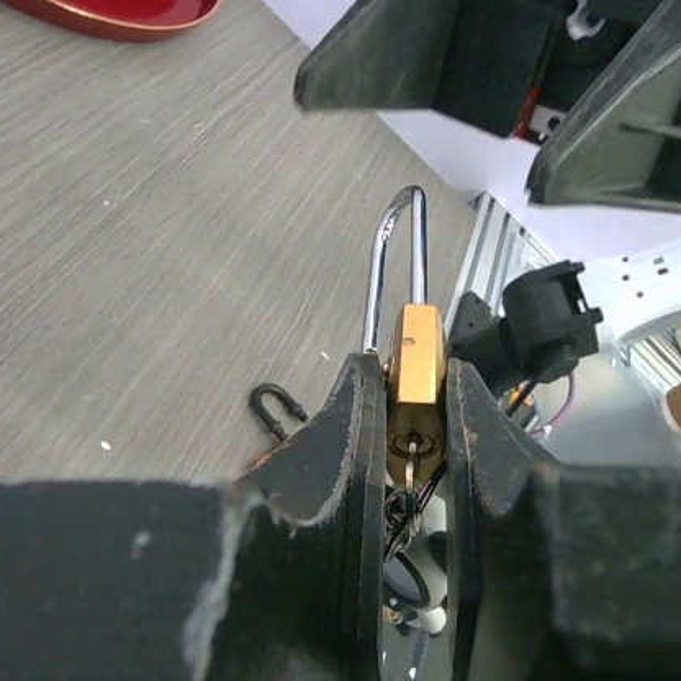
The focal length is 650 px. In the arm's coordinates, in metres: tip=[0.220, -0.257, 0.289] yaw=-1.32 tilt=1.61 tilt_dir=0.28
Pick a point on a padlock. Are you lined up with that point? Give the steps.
Padlock: pixel (416, 362)
Going straight down, the gripper lands at: (43, 627)
Offset right in the image: about -0.014 m (measured in the arm's xy plane; from this camera angle, the point appears right of the landing spot)
Offset up in the image: about -0.014 m (measured in the arm's xy plane; from this camera angle, the point appears above the landing spot)
Image right, in the arm's axes = (cos(yaw), sin(yaw)) = (cos(-1.32), sin(-1.32)) = (0.248, -0.969)
Image up, in the arm's axes = (-sin(yaw), cos(yaw)) = (0.969, 0.248)
Move = offset right * image right + offset up * image up = -0.014 * (0.248, -0.969) + (-0.014) * (0.969, 0.248) = (-0.017, 0.010) m
Target = tip + move = (0.220, -0.257) + (-0.017, 0.010) = (0.203, -0.247) m
Length of the move = sqrt((-0.017)^2 + 0.010^2) = 0.01972 m
Lined up (within 0.02 m)? 0.01972 < 0.02, so yes
